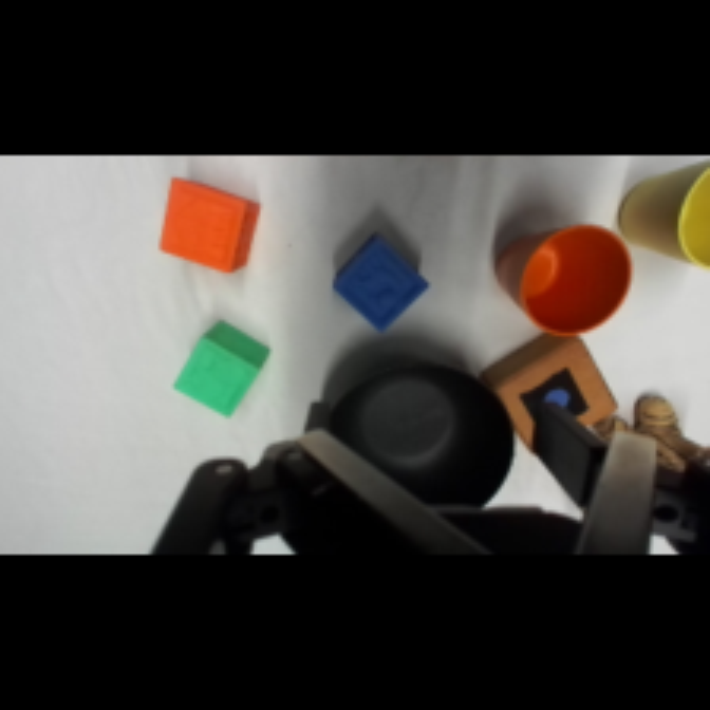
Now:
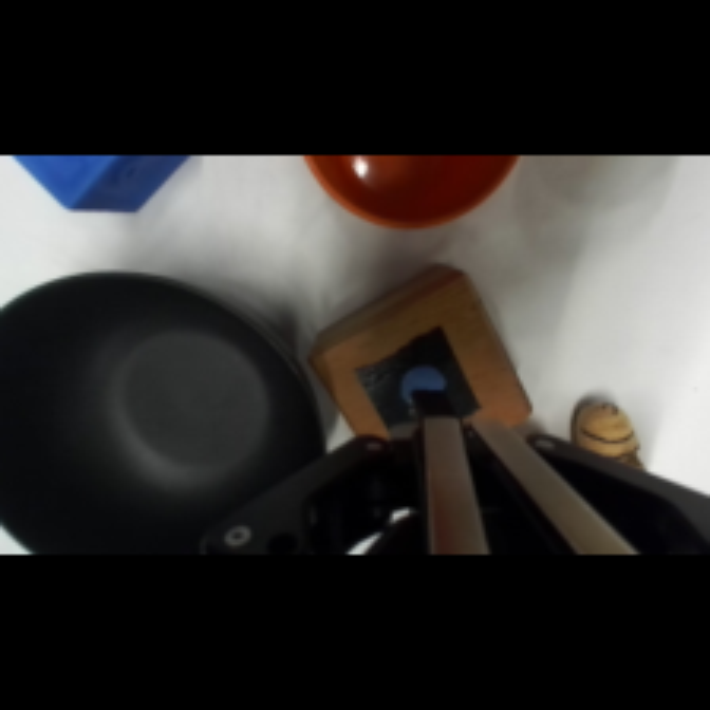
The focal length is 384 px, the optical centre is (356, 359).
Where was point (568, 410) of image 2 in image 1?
[632, 402]
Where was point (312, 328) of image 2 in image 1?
[478, 368]
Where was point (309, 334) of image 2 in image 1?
[476, 372]
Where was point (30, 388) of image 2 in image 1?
[336, 420]
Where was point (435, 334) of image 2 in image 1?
[564, 371]
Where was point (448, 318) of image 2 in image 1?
[571, 363]
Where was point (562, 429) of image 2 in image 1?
[629, 414]
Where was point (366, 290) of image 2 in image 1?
[510, 344]
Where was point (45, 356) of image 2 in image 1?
[344, 402]
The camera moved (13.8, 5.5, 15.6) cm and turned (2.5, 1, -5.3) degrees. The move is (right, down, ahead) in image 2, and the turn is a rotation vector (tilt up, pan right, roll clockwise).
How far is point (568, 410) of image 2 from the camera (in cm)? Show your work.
Match in image 1: (632, 402)
Lens distortion: small
Corrected for the turn = (632, 402) rotated by (-2.5, -1, 5.3) degrees = (618, 443)
Disparity in x = 618 − 568 = 50 px
Pixels from centre = 618 − 356 = 262 px
Depth = (focal length × move right − pixels from centre × move ahead) / disparity = (384 × 13.8 − 262 × 15.6) / 50 = (5299.2 − 4087.2) / 50 = 1212 / 50 = 24.2 cm
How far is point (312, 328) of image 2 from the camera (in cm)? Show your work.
Match in image 1: (478, 368)
Lens distortion: small
Corrected for the turn = (478, 368) rotated by (-2.5, -1, 5.3) degrees = (469, 396)
Disparity in x = 469 − 312 = 157 px
Pixels from centre = 469 − 356 = 113 px
Depth = (focal length × move right − pixels from centre × move ahead) / disparity = (384 × 13.8 − 113 × 15.6) / 157 = (5299.2 − 1762.8) / 157 = 3536.4 / 157 = 22.5 cm
